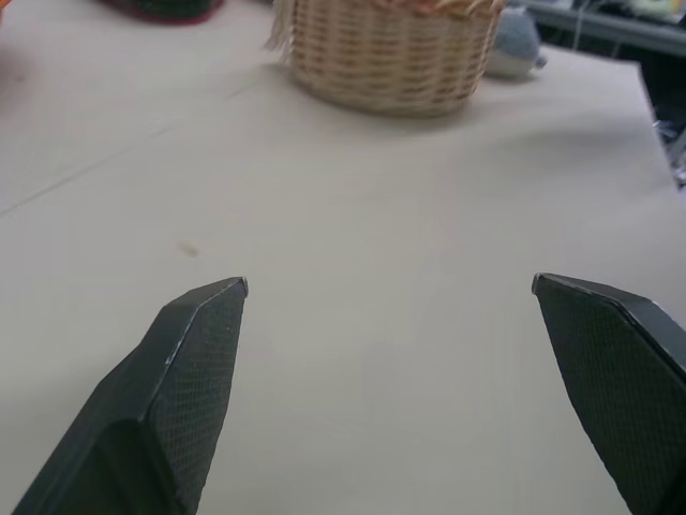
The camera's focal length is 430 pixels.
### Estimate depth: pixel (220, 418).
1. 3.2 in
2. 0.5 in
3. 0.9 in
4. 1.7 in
1.

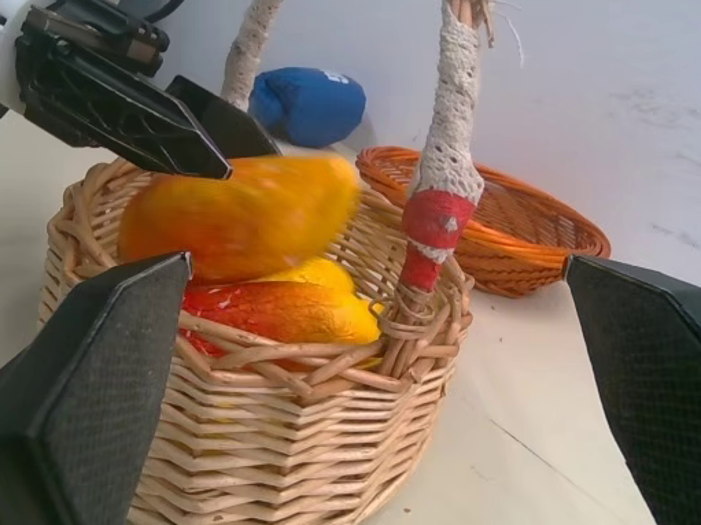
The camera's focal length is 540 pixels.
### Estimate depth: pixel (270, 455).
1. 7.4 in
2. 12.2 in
1.

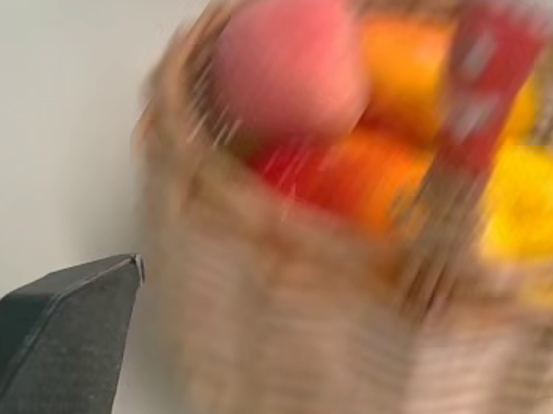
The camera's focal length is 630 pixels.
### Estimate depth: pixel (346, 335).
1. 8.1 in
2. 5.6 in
2.

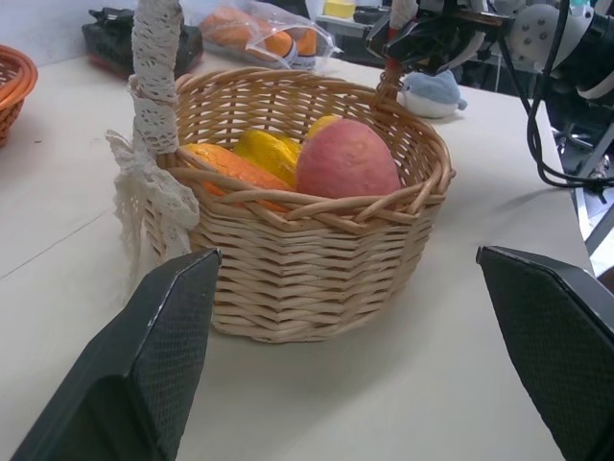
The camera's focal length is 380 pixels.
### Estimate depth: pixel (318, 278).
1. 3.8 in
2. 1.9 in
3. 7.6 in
3.

